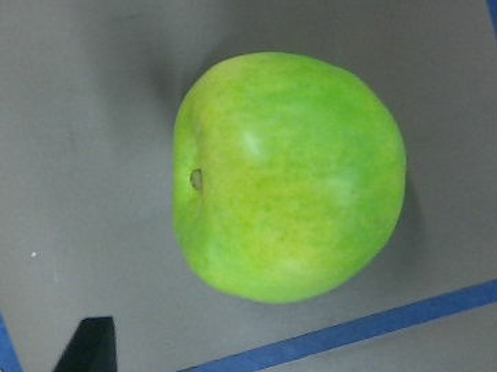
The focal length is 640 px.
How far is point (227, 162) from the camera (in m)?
0.185
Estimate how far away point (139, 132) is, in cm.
25.5
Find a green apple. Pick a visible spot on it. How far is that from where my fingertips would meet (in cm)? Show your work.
Where the fingertips would meet: pixel (305, 328), depth ≈ 16.0 cm
Green apple: pixel (290, 151), depth ≈ 18.2 cm
Ahead = object depth - fingertip depth = 18.2 - 16.0 = 2.2 cm
Right of the fingertips ≈ -0.3 cm
Down from the fingertips ≈ -4.3 cm
Straight-line distance = √(ahead² + right² + down²) = √(2.2² + (-0.3)² + (-4.3)²) = 4.8 cm
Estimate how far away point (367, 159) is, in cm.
19.1
